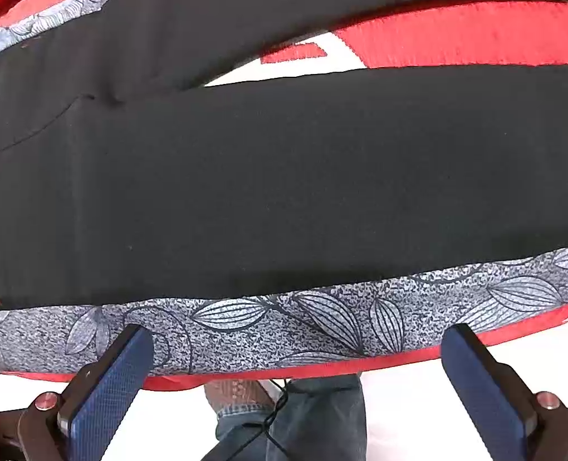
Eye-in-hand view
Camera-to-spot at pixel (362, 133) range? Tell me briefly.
Roughly 16.6 cm.
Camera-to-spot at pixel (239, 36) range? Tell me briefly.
Roughly 19.7 cm.
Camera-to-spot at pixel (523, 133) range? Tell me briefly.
Roughly 15.2 cm.
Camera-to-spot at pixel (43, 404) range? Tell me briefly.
Roughly 6.5 cm.
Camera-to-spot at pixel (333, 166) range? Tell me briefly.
Roughly 16.8 cm.
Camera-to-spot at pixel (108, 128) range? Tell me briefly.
Roughly 21.1 cm.
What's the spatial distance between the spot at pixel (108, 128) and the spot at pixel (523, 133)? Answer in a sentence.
My estimate is 26.5 cm.
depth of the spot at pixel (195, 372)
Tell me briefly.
Maybe 19.5 cm.
